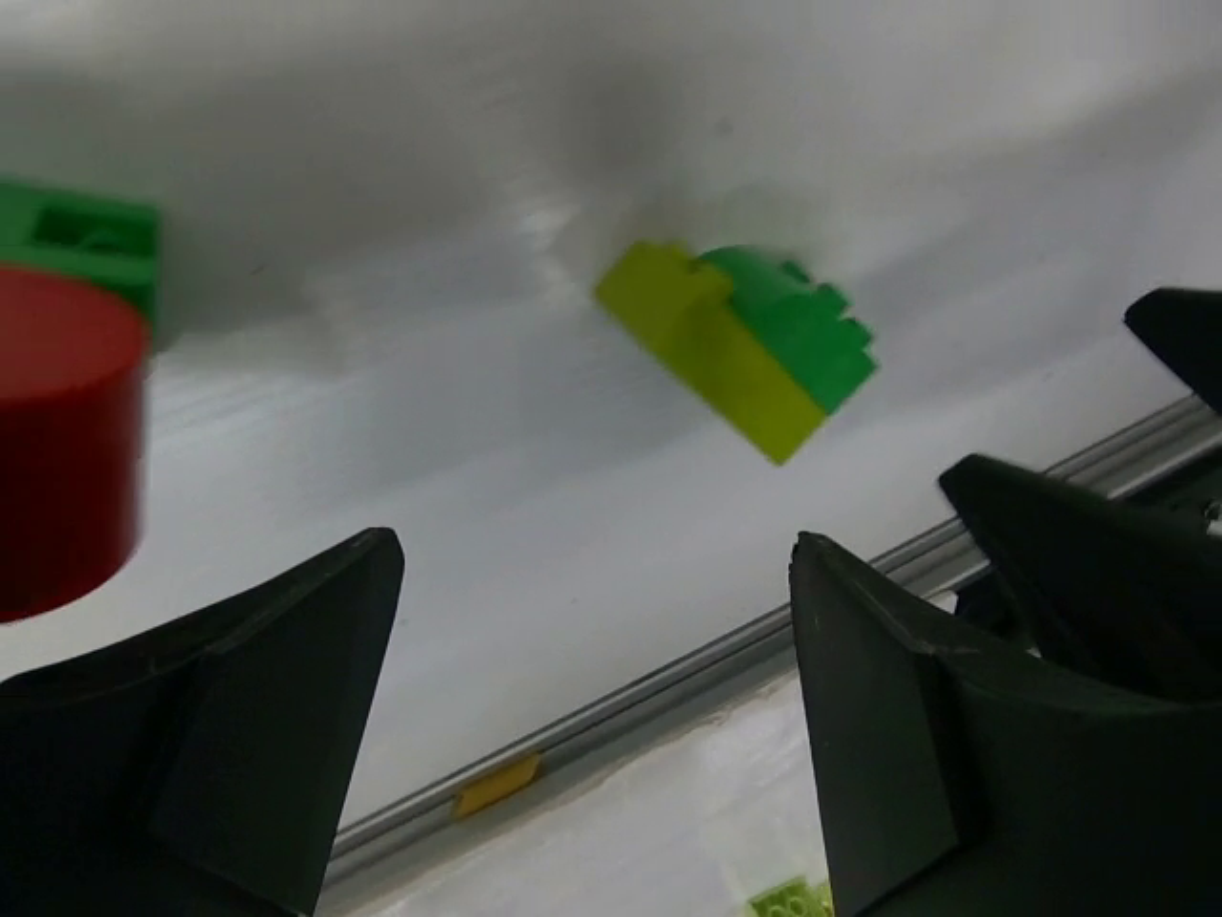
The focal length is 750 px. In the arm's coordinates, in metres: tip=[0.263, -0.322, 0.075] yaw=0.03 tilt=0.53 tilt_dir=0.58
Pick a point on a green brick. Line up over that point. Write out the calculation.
Green brick: pixel (100, 239)
Spot straight below the gripper: (484, 409)
Error right in the picture ≈ -0.066 m
Error up in the picture ≈ 0.059 m
Picture right, in the arm's axes = (cos(yaw), sin(yaw)) = (cos(0.03), sin(0.03)) = (1.000, 0.030)
Picture up, in the arm's axes = (-sin(yaw), cos(yaw)) = (-0.030, 1.000)
Move = error right × picture right + error up × picture up = -0.066 × (1.000, 0.030) + 0.059 × (-0.030, 1.000) = (-0.068, 0.057) m
Target = tip + move = (0.263, -0.322) + (-0.068, 0.057) = (0.195, -0.265) m
Length of the move = √((-0.068)² + 0.057²) = 0.089 m
Lined up before moving (within 0.02 m)? 0.089 ≥ 0.02, so no
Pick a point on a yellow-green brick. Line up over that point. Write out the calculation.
Yellow-green brick: pixel (669, 297)
Spot straight below the gripper: (484, 409)
Error right in the picture ≈ 0.040 m
Error up in the picture ≈ 0.033 m
Picture right, in the arm's axes = (cos(yaw), sin(yaw)) = (cos(0.03), sin(0.03)) = (1.000, 0.030)
Picture up, in the arm's axes = (-sin(yaw), cos(yaw)) = (-0.030, 1.000)
Move = error right × picture right + error up × picture up = 0.040 × (1.000, 0.030) + 0.033 × (-0.030, 1.000) = (0.039, 0.034) m
Target = tip + move = (0.263, -0.322) + (0.039, 0.034) = (0.302, -0.288) m
Length of the move = √(0.039² + 0.034²) = 0.052 m
Lined up before moving (within 0.02 m)? 0.052 ≥ 0.02, so no
